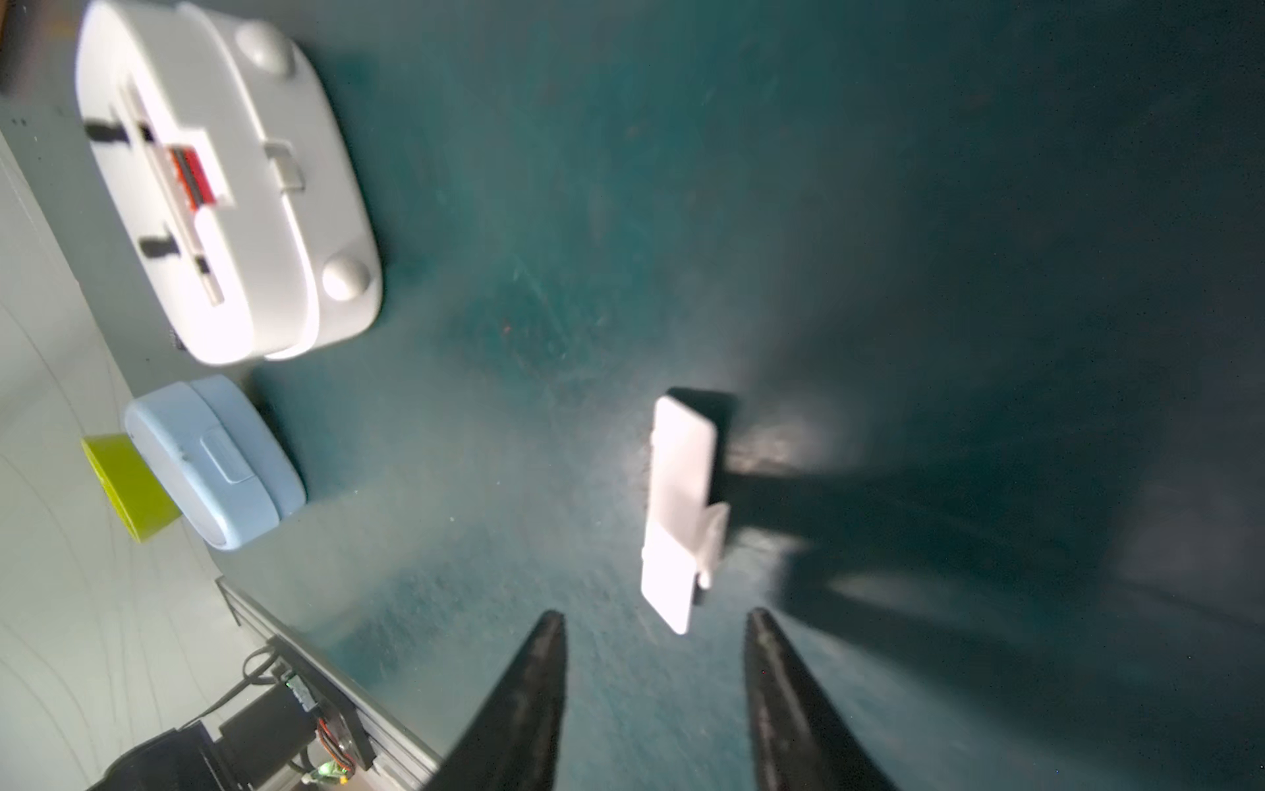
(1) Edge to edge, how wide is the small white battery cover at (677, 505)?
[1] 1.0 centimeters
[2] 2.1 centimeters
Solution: 2
